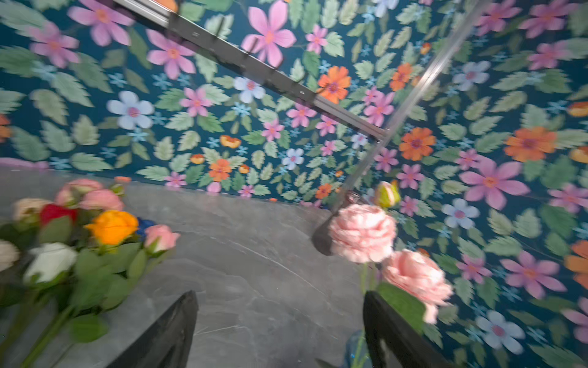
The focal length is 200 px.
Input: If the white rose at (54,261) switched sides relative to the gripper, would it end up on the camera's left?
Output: No.
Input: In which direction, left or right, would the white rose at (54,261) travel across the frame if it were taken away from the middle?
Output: Left.
